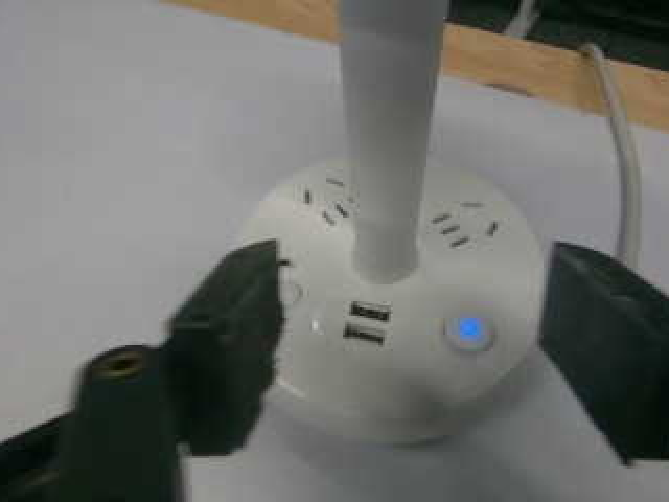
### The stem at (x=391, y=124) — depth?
10.7 cm

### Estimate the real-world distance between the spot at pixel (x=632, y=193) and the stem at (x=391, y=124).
16.2 cm

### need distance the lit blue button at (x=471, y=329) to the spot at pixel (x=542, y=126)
15.5 cm

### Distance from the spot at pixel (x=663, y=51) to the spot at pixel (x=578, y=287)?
158.7 cm

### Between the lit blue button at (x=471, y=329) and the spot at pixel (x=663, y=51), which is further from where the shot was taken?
the spot at pixel (x=663, y=51)

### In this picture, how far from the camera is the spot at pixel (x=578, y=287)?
8.1 cm

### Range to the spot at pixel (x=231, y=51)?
30.5 cm

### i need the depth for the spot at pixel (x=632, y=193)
20.5 cm

